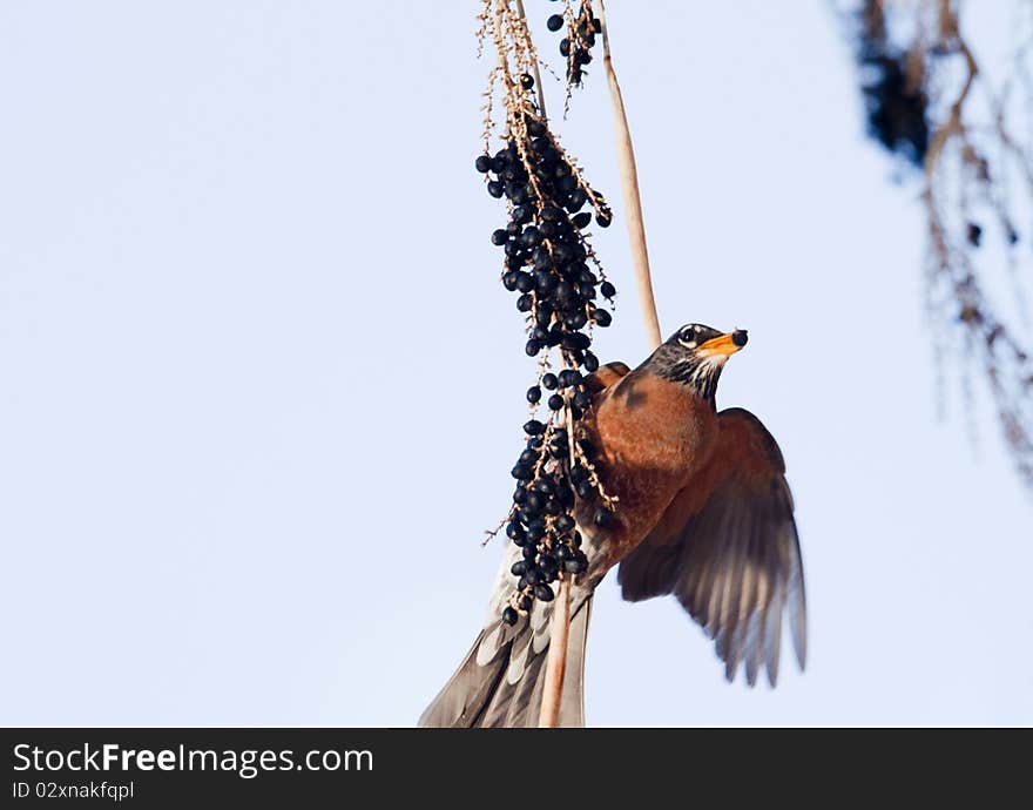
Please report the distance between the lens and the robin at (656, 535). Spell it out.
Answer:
One thousand thirty-one millimetres.
